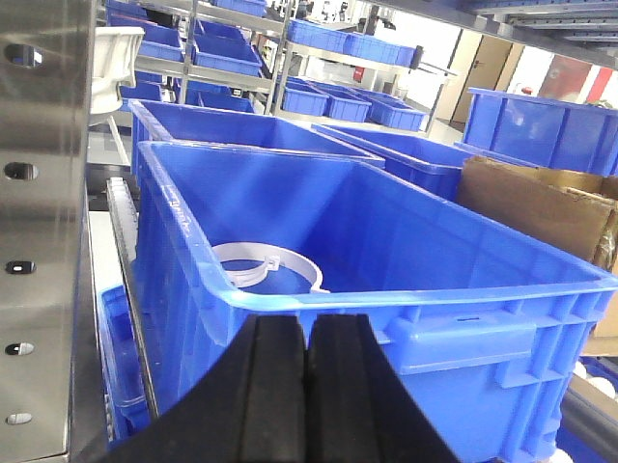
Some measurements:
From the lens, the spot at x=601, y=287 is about 0.35 m away.
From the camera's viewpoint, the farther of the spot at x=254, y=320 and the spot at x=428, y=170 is the spot at x=428, y=170.
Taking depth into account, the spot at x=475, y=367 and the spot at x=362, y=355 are 0.28 m apart.
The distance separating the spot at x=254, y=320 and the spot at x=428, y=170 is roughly 0.77 m.
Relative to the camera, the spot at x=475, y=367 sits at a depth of 0.34 m.
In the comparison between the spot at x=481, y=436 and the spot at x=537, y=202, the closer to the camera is the spot at x=481, y=436.
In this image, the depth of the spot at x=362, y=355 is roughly 0.09 m.
